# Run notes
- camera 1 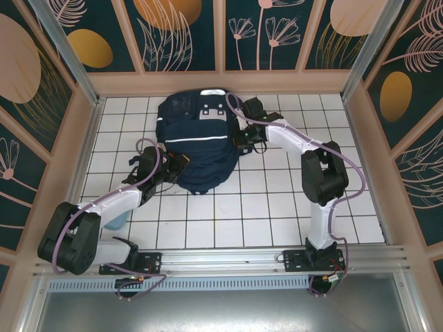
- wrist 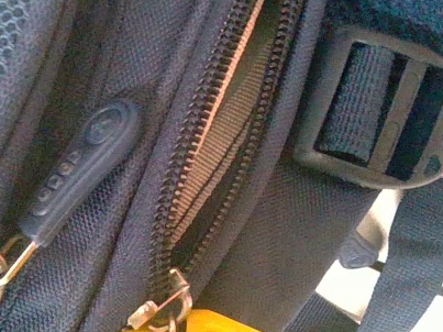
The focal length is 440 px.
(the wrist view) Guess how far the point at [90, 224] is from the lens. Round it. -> 8 centimeters
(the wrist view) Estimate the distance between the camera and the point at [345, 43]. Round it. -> 10 centimeters
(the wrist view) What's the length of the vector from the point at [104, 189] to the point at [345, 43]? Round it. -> 6 centimeters
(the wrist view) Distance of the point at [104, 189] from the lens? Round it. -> 8 centimeters
